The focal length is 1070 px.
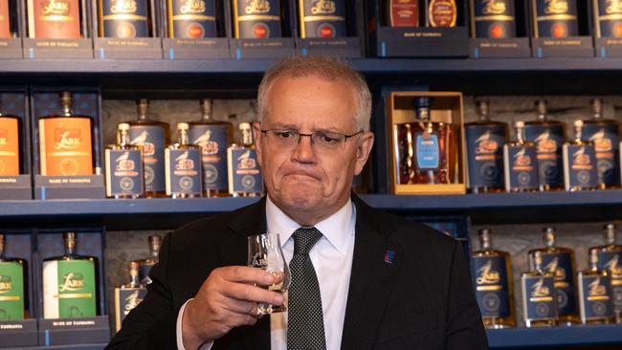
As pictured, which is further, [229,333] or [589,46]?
[589,46]

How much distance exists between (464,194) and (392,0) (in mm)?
565

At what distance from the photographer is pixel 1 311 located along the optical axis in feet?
8.99

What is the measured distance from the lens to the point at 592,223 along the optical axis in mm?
3361

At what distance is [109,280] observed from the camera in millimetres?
3107

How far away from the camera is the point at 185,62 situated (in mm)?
2775

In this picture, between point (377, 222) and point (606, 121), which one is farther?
point (606, 121)

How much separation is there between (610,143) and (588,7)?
40 cm

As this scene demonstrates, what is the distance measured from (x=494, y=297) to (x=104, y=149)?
1155 millimetres

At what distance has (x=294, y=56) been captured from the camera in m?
2.03

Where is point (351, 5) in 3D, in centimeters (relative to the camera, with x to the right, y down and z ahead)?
(11, -47, 296)

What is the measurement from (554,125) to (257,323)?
1484mm

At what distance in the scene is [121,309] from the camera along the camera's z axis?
280cm

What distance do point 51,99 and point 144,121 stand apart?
0.83 feet

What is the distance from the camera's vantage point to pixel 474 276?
297cm

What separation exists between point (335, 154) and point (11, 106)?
1260 millimetres

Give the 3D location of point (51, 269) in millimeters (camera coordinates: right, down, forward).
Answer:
(-677, 246, 2787)

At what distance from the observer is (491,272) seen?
301 centimetres

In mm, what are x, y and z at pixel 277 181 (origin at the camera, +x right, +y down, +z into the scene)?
(-60, 11, 1895)

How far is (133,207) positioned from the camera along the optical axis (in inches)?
107
